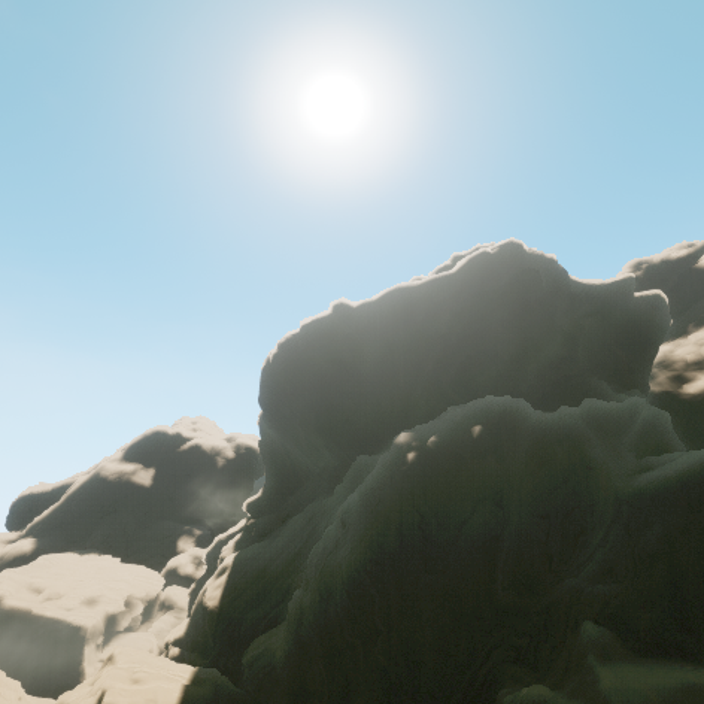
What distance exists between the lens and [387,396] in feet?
166

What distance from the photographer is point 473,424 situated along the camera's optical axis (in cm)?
2943

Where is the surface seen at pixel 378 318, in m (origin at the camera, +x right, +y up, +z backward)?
(2.93, 3.71, -52.69)

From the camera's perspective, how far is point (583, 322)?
178 ft

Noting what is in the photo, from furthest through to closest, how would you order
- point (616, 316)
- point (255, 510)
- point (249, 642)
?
point (255, 510) → point (616, 316) → point (249, 642)

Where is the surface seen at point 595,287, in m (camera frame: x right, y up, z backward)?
(28.75, 7.63, -55.80)

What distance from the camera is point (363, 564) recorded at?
86.5 ft

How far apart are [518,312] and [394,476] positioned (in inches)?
1041

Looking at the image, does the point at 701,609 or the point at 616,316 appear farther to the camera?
the point at 616,316

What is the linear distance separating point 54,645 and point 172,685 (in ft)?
152

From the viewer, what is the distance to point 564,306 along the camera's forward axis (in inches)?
2064

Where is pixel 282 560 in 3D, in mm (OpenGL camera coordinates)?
(-6408, -19308, -45258)

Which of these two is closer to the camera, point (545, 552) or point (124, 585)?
point (545, 552)

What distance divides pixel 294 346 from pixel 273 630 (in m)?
28.8

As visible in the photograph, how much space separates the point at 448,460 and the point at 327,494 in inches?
971

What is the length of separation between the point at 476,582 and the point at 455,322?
26.0 metres

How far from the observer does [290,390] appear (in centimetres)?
5524

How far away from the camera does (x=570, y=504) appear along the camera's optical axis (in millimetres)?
26391

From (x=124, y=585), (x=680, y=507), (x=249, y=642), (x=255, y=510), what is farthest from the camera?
(x=124, y=585)

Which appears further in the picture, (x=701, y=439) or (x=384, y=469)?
(x=701, y=439)

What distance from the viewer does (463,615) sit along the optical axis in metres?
27.0

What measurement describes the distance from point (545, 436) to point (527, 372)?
21.4 m

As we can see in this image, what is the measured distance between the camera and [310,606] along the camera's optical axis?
30.2 meters
